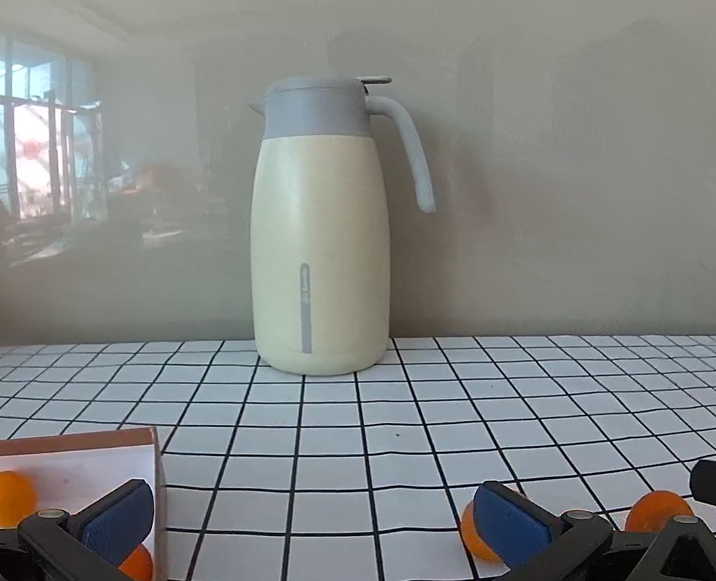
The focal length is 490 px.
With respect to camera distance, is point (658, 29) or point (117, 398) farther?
point (658, 29)

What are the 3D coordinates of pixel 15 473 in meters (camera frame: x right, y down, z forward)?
(-0.195, 0.098, 0.213)

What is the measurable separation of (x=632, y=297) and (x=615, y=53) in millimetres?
323

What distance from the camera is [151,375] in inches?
17.06

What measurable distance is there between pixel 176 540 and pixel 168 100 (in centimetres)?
47.4

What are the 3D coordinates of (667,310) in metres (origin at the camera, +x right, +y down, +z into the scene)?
(0.435, 0.011, 0.588)

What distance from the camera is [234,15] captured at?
1.615ft

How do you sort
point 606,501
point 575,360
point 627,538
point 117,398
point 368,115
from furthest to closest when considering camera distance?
point 575,360, point 368,115, point 117,398, point 606,501, point 627,538

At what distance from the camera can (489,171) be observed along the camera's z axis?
1.783 feet

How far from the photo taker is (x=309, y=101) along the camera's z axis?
398mm

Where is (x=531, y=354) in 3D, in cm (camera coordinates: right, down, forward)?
(18.6, 6.3, 49.8)

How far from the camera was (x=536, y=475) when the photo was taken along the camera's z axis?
11.32 inches

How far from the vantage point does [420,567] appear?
0.687ft

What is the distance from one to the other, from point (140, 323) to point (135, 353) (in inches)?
2.80

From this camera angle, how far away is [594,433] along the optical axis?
33.5 centimetres

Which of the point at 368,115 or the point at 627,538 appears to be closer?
the point at 627,538

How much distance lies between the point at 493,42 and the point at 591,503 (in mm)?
495

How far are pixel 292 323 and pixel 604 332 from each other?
1.371 feet

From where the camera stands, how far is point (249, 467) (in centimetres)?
29.4

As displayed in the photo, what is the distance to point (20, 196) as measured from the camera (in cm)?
51.5

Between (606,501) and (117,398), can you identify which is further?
(117,398)

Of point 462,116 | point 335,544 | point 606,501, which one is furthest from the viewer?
point 462,116

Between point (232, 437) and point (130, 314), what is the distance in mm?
302
